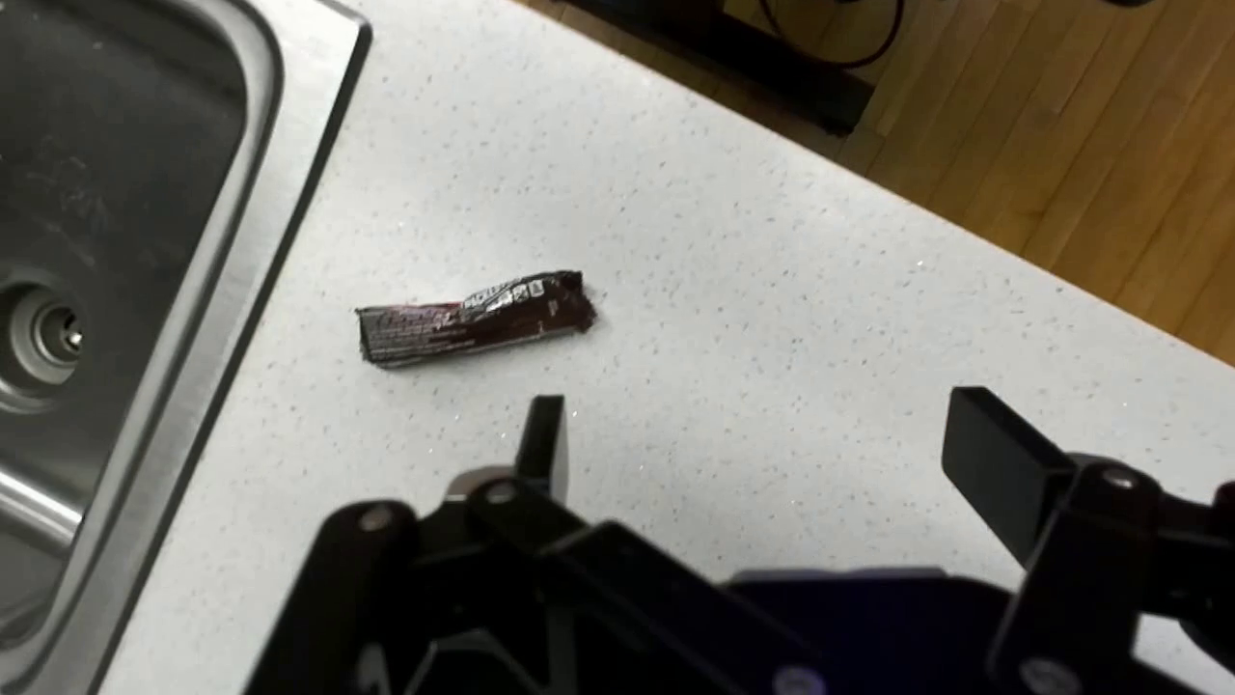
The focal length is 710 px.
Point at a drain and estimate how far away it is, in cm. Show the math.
Location: (41, 321)
Edges: (42, 286), (42, 404)
Span in pixels = 404 - 286 = 118 px
True span ~ 8.4 cm
Depth = focal length * true span / span in pixels = 710 * 8.4 / 118 = 50.5 cm
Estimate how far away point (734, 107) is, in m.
1.197
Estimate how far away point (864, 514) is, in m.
0.383
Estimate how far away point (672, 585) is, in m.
0.087
